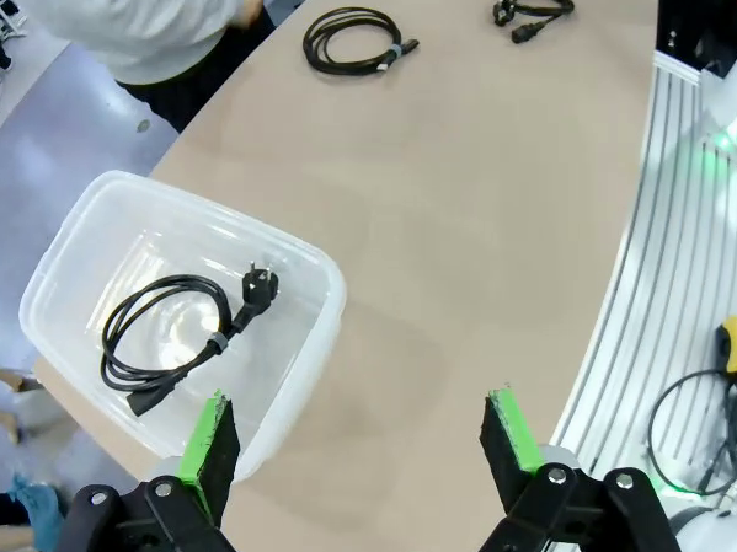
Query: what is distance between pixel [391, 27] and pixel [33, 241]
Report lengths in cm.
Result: Close to 202.5 cm.
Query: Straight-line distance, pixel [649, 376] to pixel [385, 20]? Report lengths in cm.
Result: Estimated: 65.6 cm.
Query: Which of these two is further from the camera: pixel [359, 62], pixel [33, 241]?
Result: The more distant is pixel [33, 241].
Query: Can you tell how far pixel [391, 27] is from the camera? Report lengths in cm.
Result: It's roughly 61.0 cm from the lens.
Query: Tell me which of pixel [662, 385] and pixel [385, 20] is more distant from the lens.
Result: Pixel [385, 20] is more distant.
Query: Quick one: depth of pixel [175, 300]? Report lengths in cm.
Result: Its depth is about 48.2 cm.
